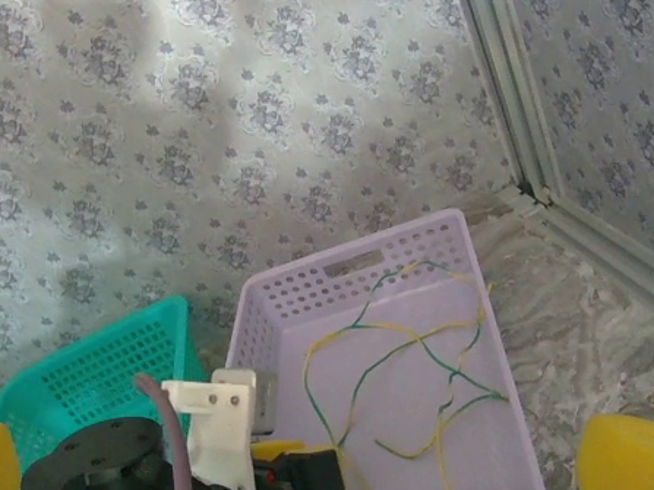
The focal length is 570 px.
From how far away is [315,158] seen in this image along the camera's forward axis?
2.151 feet

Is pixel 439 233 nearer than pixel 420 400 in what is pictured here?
No

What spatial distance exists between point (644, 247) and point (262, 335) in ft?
1.36

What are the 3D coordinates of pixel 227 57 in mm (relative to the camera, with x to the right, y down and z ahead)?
(-102, -192, 576)

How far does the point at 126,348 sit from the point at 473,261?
40.9cm

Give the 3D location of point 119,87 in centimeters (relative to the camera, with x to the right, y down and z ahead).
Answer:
(-20.9, -15.9, 55.8)

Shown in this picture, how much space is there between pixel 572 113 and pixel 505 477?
373 millimetres

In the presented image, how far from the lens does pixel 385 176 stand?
693mm

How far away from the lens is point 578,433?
451 mm

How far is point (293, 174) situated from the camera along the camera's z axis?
658 millimetres

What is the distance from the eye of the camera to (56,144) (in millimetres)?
567

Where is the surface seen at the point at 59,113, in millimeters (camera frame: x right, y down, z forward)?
(-269, -132, 553)

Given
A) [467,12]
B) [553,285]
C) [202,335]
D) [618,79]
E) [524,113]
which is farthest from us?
[202,335]

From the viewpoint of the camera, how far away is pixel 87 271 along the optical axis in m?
0.64

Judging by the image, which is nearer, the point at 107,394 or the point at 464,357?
the point at 464,357

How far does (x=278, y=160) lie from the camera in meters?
0.64

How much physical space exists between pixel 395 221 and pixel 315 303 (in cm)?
15.5

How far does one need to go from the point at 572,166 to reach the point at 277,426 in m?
0.44

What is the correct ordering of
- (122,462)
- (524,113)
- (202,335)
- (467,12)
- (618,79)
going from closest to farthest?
(122,462), (618,79), (467,12), (524,113), (202,335)

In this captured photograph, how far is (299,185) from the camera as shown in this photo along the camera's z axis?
0.67m

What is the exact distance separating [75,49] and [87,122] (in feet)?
0.24

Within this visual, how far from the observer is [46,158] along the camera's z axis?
0.57 metres

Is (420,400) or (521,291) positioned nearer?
(420,400)
